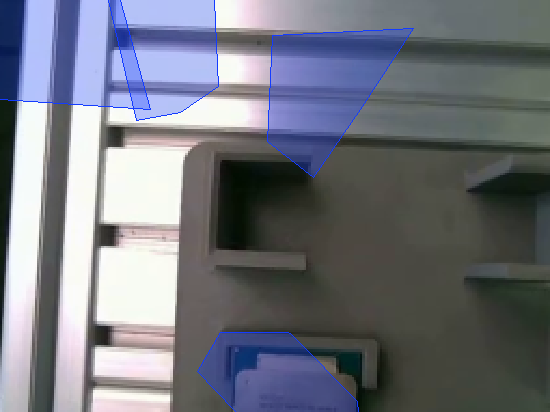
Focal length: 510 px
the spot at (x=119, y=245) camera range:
20.5 cm
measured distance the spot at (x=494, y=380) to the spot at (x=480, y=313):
2.6 cm
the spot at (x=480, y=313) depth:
19.0 cm
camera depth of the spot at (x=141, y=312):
19.9 cm
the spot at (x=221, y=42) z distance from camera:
21.3 cm
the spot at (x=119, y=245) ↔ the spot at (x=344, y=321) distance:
9.5 cm
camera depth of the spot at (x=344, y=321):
19.0 cm
